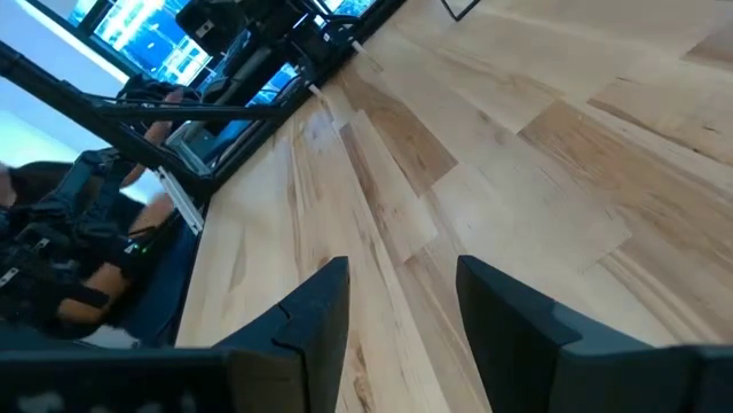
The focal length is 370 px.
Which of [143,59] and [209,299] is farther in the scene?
[143,59]

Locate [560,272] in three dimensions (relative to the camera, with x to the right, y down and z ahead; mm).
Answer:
(98, 35, 195)

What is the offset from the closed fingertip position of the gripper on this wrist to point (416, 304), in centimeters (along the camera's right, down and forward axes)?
(1.7, 4.7, 13.7)

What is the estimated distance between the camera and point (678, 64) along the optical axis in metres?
0.219

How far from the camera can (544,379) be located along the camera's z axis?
0.206 ft

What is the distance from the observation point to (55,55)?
2.646 meters

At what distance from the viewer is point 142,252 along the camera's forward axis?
2.608 feet

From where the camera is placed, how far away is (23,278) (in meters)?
0.681

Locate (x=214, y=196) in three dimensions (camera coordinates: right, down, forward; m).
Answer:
(-0.315, -0.019, 0.730)

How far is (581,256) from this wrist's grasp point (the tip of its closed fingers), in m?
0.129

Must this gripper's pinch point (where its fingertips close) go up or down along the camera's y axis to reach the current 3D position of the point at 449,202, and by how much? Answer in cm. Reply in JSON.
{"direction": "up", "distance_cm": 2.2}

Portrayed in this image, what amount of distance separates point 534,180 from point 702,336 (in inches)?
4.73

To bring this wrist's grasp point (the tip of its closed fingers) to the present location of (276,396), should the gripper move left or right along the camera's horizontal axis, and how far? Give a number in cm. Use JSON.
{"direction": "left", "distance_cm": 2.3}

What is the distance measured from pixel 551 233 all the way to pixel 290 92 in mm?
591

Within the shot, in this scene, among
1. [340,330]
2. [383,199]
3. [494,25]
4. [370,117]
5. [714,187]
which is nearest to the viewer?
[340,330]

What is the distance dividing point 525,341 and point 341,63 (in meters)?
0.664

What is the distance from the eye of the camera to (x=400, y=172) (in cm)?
34.7

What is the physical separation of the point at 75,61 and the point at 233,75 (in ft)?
8.528

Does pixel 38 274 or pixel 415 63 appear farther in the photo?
pixel 38 274

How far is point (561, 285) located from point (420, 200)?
0.443 ft

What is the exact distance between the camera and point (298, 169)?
1.706 feet

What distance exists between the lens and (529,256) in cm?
21.2

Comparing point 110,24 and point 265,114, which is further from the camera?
point 110,24

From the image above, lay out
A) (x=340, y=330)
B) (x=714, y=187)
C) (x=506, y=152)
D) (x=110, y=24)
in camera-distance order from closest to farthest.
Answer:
(x=340, y=330) < (x=714, y=187) < (x=506, y=152) < (x=110, y=24)

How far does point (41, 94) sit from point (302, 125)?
0.412 m

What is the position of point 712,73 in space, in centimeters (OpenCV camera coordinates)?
(18.6, -7.3, 20.2)

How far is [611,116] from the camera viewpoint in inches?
9.02
